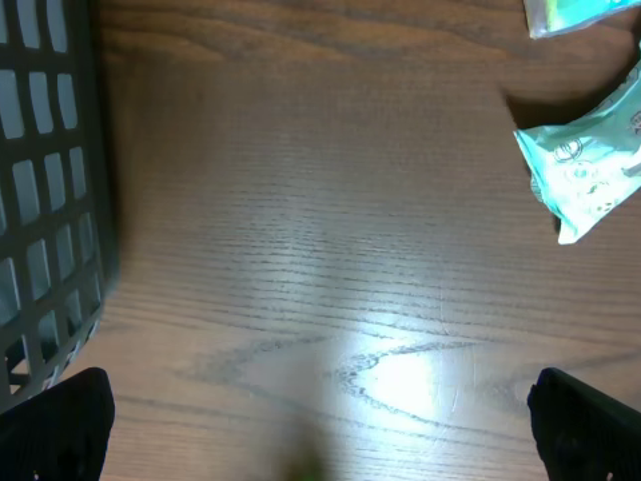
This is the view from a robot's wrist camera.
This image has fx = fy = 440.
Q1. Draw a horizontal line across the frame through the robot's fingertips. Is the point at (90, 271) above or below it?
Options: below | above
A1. above

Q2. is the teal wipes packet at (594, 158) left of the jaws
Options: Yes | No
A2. No

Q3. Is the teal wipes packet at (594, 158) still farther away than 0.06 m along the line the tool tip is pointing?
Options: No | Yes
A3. Yes

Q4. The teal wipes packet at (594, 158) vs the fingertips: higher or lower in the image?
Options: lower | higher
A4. higher

